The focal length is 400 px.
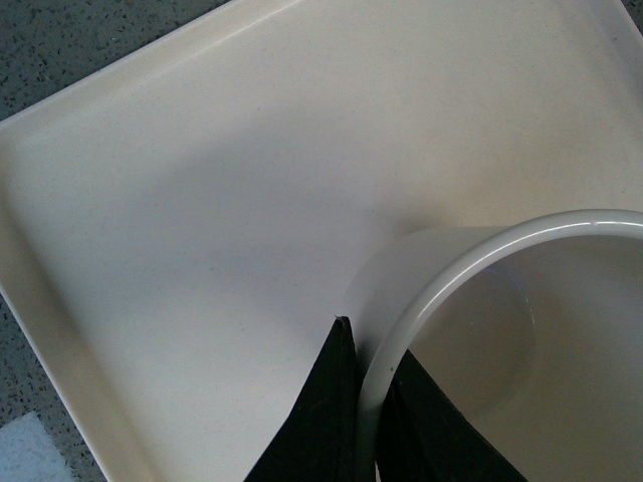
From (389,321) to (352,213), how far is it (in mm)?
113

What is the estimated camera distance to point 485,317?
0.165 meters

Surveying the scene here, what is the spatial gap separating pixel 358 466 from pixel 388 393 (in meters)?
0.015

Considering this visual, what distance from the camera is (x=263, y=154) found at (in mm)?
188

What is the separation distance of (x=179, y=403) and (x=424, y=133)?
0.167m

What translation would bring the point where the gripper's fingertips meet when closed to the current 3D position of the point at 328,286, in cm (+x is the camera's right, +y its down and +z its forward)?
(-0.6, -0.3, 8.1)

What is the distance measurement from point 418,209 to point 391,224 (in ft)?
0.048

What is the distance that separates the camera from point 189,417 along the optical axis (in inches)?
6.89

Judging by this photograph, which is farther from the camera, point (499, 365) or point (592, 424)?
point (499, 365)

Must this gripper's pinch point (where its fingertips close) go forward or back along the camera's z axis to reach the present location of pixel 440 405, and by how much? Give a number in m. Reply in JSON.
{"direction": "back", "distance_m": 0.033}

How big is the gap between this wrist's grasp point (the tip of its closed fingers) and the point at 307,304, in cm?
8.2

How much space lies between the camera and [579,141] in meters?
0.194

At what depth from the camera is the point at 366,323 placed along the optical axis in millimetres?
92

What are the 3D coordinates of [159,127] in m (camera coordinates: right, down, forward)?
(-0.076, -0.056, 0.187)

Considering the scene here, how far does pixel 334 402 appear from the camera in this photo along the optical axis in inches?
2.71

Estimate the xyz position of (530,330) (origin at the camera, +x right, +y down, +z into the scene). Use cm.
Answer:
(8.4, 3.4, 16.0)

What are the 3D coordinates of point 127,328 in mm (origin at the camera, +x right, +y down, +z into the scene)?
(-86, 36, 178)

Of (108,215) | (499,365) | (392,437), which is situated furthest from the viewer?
(108,215)

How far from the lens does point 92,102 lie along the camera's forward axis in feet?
0.611

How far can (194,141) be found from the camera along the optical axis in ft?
0.615

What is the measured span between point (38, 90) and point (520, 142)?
0.756 ft

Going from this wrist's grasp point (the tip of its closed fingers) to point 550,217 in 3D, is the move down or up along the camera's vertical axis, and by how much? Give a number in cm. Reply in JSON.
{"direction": "up", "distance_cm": 2.7}

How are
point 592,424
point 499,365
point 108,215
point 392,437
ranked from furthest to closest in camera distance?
point 108,215, point 499,365, point 592,424, point 392,437

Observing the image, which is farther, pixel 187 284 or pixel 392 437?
pixel 187 284

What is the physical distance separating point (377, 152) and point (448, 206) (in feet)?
0.138

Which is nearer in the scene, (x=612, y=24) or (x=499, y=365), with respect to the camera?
(x=499, y=365)

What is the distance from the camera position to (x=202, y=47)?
7.55 inches
